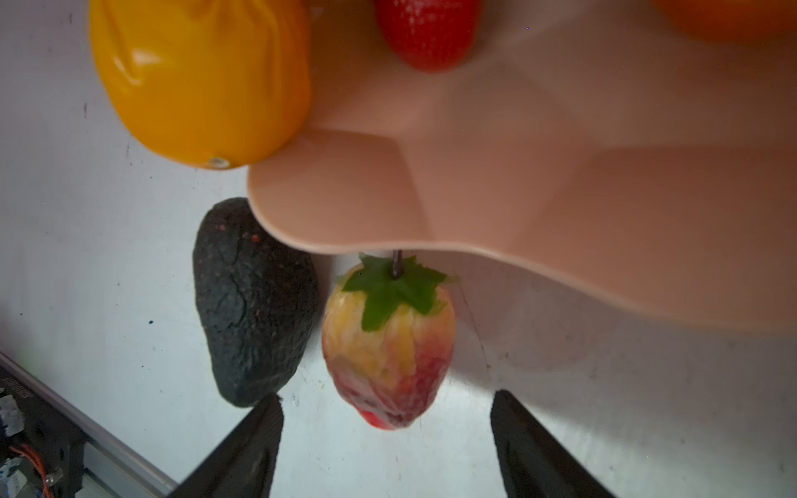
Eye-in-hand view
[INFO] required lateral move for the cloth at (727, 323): Not found
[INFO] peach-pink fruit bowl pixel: (517, 194)
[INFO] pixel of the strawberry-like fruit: (388, 349)
